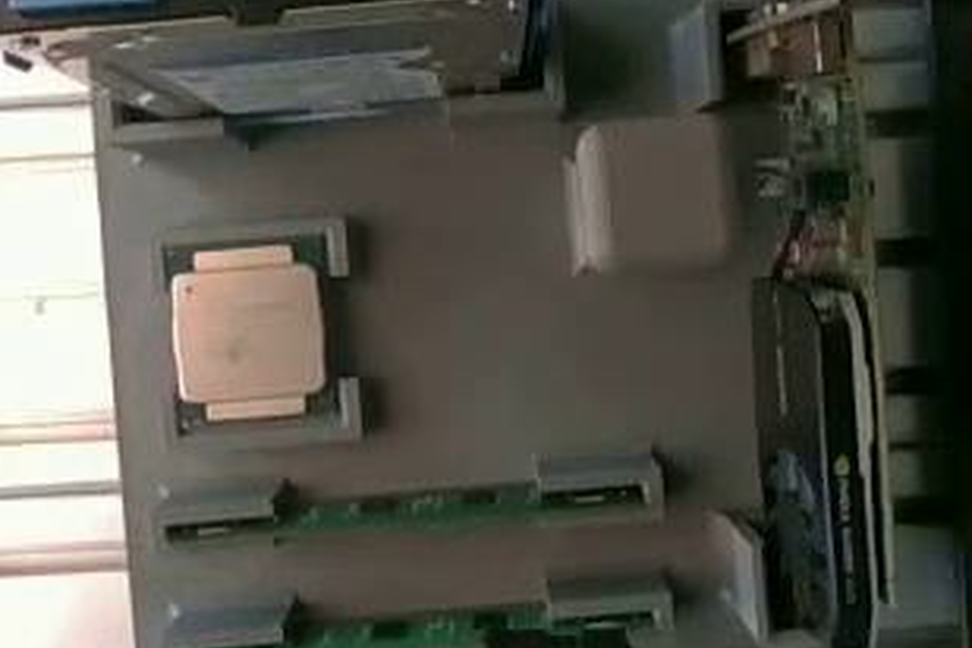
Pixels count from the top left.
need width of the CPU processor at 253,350 It's about 1.8 inches across.
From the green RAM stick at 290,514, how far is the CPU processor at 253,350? Straight line: 1.9 inches.
